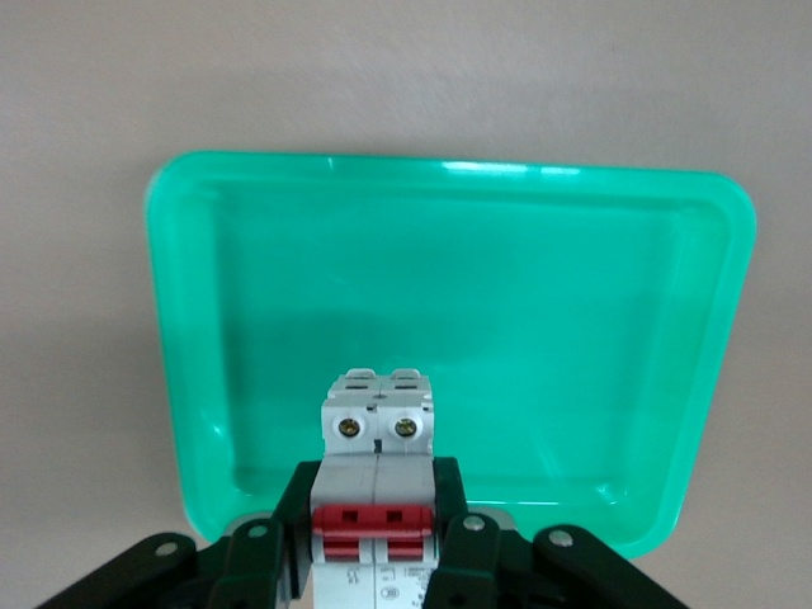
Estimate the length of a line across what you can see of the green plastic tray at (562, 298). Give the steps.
Actual span ≈ 33.2 cm
Edges: (163, 342), (720, 364)
Span in the image = √((720 − 163)² + (364 − 342)²) = 557 px
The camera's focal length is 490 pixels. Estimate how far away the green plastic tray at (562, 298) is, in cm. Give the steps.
Distance = focal length × actual span / span in the image = 490 × 33.2 / 557 = 29.2 cm
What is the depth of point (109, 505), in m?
0.356
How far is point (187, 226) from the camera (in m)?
0.272
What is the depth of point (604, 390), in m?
0.330
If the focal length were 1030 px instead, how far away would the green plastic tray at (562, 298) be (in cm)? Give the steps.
Distance = focal length × actual span / span in the image = 1030 × 33.2 / 557 = 61.4 cm
